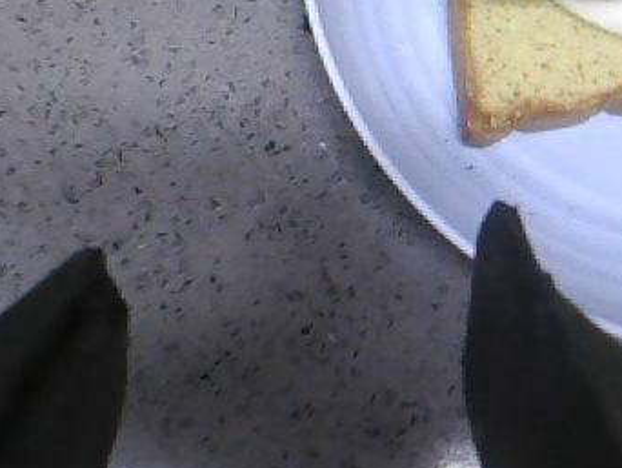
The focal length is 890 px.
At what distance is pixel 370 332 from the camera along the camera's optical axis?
0.244m

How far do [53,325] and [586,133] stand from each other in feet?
0.638

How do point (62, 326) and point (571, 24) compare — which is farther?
point (571, 24)

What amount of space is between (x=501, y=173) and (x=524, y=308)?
0.487 feet

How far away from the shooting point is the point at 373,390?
242mm

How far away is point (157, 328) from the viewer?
0.793ft

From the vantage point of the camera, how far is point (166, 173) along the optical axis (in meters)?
0.248

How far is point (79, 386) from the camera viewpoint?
3.95 inches

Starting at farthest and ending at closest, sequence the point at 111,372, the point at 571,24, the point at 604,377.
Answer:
1. the point at 571,24
2. the point at 111,372
3. the point at 604,377

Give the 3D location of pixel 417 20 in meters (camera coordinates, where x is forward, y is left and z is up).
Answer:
(0.255, -0.031, 0.062)

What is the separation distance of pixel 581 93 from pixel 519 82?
0.017 metres

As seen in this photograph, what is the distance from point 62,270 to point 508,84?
6.15 inches

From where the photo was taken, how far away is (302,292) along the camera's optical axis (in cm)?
24.5

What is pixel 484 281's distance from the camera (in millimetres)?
118

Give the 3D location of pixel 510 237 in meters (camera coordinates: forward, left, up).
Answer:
(0.115, -0.025, 0.000)

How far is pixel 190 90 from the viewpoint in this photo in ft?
0.828

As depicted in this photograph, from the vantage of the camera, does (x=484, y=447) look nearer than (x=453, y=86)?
Yes

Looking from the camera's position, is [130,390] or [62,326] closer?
[62,326]

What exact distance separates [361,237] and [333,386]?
0.131ft

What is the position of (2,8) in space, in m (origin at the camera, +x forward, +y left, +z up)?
(0.254, 0.089, 0.065)

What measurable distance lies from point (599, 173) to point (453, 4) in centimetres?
6.3

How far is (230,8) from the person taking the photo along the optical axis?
25.7cm

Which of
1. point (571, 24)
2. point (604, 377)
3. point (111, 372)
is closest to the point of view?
point (604, 377)
